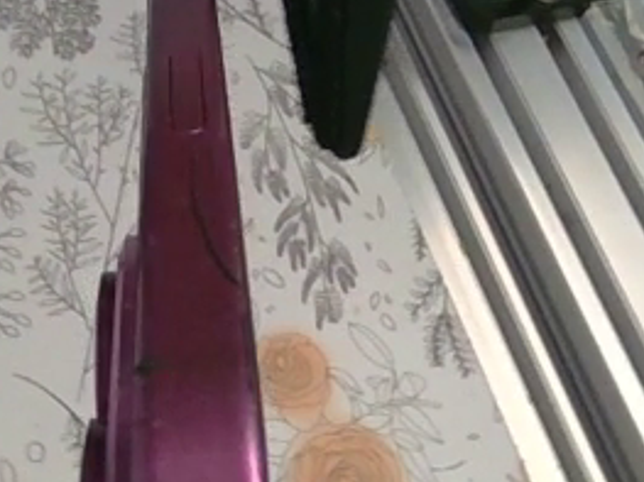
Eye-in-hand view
The surface at <471, 86> is at a depth of 425 mm.
Looking through the camera, the surface at <317, 172> is about 394 mm away.
Judging by eye, the surface at <86, 363> is 341 mm from the camera.
The distance between the lens and the surface at <273, 8> is 423 mm.
In terms of distance to the camera, between the surface at <199, 409> and the surface at <363, 196> the larger belongs to the surface at <363, 196>.
The distance from the camera to the surface at <598, 446> is 371 mm.
A straight line from the surface at <273, 8> to the surface at <598, 446> would be 204 mm long.
